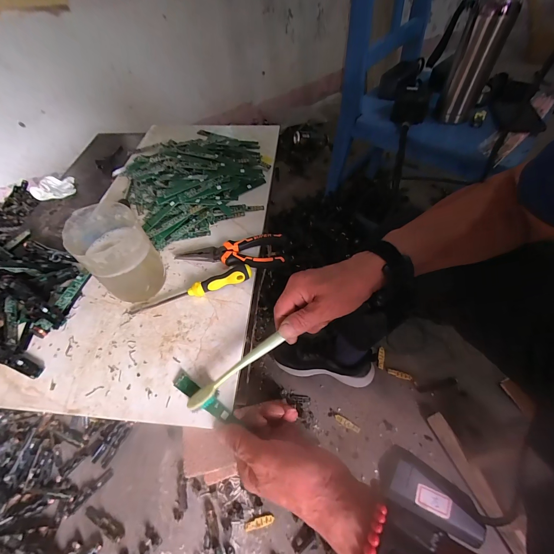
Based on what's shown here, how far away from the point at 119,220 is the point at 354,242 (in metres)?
0.589

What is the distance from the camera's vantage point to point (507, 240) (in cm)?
31.3

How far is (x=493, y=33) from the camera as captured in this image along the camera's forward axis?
45.3 centimetres

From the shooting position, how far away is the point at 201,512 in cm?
56.7

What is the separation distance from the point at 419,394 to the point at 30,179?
1448mm

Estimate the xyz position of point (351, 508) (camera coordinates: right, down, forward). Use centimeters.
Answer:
(5.5, 17.1, 20.2)

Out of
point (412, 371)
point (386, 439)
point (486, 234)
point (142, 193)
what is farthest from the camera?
point (412, 371)

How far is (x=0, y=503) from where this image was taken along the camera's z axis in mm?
557

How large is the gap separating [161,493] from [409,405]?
589 millimetres

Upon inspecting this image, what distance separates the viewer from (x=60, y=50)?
82.0 centimetres

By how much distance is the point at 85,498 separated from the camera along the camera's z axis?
1.907ft

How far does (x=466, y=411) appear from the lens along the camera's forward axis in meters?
0.627

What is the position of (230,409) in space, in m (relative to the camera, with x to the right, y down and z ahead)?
(-0.048, 0.136, 0.280)

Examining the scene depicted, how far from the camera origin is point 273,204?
1.007 meters

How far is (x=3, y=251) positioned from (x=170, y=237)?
23.1cm

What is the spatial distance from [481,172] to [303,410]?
2.113ft

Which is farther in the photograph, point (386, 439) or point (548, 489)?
point (386, 439)

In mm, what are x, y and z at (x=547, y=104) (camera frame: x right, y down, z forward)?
(559, -358, 568)

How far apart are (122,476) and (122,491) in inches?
1.07

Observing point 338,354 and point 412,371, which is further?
point 412,371

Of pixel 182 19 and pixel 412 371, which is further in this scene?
pixel 182 19

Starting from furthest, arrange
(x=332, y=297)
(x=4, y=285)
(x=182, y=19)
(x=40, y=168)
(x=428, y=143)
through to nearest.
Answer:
(x=40, y=168) > (x=182, y=19) > (x=428, y=143) > (x=4, y=285) > (x=332, y=297)

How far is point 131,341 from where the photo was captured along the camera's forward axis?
0.329 metres
